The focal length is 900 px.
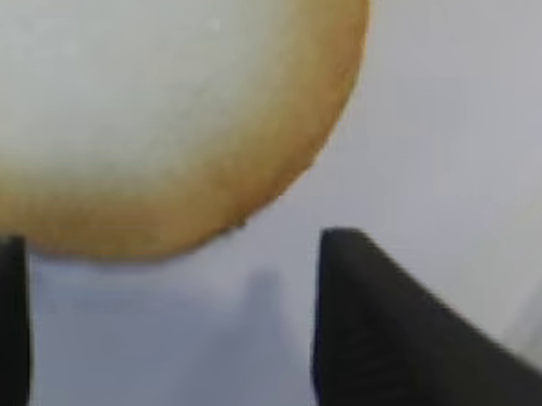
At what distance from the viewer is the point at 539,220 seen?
187 mm

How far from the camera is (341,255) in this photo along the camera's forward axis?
0.11 metres

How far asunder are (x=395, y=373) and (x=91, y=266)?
0.10 m

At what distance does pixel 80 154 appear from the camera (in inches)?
5.91

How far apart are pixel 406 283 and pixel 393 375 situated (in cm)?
1.5

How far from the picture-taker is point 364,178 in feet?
0.59

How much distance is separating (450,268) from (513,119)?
1.26 inches

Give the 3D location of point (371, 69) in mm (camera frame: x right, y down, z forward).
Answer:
(19, -25, 171)

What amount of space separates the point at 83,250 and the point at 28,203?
13mm

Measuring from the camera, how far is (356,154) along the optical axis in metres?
0.18

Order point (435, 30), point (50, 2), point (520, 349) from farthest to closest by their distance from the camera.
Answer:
point (520, 349)
point (435, 30)
point (50, 2)

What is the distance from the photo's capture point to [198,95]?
0.15m

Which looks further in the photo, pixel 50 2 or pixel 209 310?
pixel 209 310

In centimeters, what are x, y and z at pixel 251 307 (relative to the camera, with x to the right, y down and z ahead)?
(-0.4, 2.1, 18.4)

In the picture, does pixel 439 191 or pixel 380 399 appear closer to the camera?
pixel 380 399

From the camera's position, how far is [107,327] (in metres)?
0.18

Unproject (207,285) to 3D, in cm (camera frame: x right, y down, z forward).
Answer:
(-1.3, 1.6, 18.1)

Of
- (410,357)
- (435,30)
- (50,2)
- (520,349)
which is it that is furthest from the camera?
(520,349)

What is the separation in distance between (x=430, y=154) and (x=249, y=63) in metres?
0.05

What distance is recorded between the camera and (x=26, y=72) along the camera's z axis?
146 millimetres

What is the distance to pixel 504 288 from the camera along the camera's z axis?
191 millimetres

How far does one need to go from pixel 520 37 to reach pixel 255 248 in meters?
0.06
